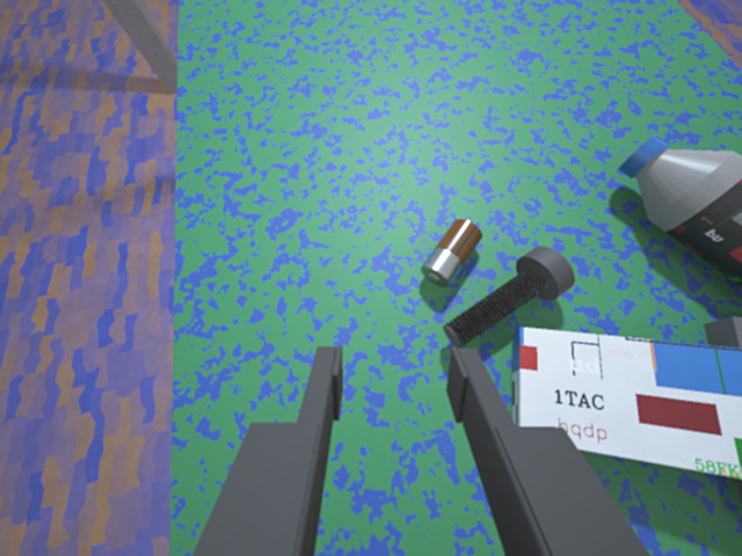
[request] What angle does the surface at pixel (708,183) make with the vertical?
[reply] 54 deg
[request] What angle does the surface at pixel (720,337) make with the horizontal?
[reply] 90 deg
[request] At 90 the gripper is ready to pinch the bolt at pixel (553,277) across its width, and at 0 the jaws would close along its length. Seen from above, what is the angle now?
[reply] 34 deg
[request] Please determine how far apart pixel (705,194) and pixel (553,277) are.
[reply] 0.115 meters
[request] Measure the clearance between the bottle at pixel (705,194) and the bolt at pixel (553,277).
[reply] 0.087 meters
